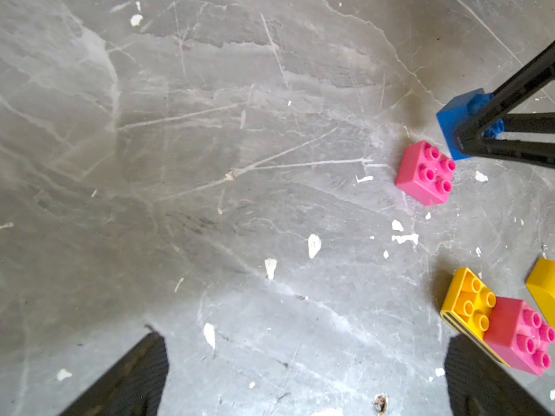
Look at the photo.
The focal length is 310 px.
Is the pink brick at [428, 169] narrower than 2 centimetres or not? Answer in JSON.
Answer: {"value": false}
Vertically in the frame, which direction is the blue lego brick at [465, 105] from the pink brick at [428, 169]: down or up? Answer in JSON.
Answer: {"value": "up"}
